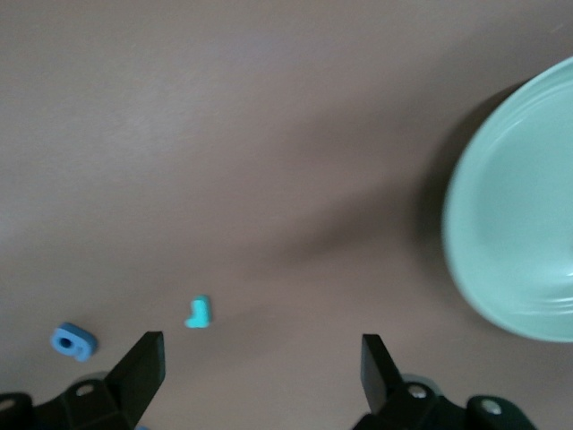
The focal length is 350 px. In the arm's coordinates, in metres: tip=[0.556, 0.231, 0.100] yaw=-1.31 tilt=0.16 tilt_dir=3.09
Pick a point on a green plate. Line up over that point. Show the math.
Green plate: at (508, 210)
Where the gripper would land: (279, 258)
Error right in the picture ≈ 0.162 m
Error up in the picture ≈ 0.041 m
Picture right, in the arm's axes = (cos(yaw), sin(yaw)) = (cos(-1.31), sin(-1.31)) = (0.258, -0.966)
Picture up, in the arm's axes = (-sin(yaw), cos(yaw)) = (0.966, 0.258)
Move = error right × picture right + error up × picture up = 0.162 × (0.258, -0.966) + 0.041 × (0.966, 0.258) = (0.081, -0.146) m
Target = tip + move = (0.556, 0.231) + (0.081, -0.146) = (0.637, 0.085) m
Length of the move = √(0.081² + (-0.146)²) = 0.167 m
Already lined up (within 0.02 m)? 0.167 ≥ 0.02, so no
